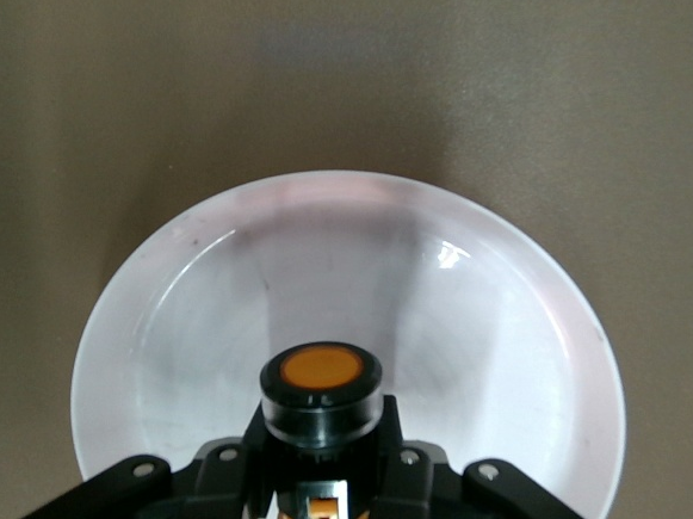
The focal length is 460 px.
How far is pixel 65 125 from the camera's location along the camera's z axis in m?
0.156

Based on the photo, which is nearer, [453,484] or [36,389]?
[453,484]

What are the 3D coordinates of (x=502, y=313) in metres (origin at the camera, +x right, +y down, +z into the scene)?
(0.052, 0.018, 0.153)

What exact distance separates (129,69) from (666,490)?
24.6cm

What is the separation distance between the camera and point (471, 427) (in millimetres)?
166

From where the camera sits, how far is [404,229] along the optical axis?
0.493 ft

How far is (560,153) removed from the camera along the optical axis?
14.5cm

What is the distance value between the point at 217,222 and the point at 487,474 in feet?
0.349

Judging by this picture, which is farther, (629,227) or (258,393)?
(258,393)

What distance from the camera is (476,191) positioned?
0.494 ft

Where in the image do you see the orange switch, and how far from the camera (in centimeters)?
(322,384), 13.7 centimeters

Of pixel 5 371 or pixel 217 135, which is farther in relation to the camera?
pixel 5 371

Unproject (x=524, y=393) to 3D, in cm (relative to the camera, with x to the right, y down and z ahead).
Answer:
(6.2, 4.7, 16.0)

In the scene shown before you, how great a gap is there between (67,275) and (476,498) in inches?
6.07

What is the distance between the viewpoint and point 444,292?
0.154 metres

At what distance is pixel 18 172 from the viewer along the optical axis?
16.2cm

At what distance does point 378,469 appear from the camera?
125 mm

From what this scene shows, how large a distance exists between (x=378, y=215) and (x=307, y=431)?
6.9 cm

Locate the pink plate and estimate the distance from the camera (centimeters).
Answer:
(456, 311), 15.6 centimeters
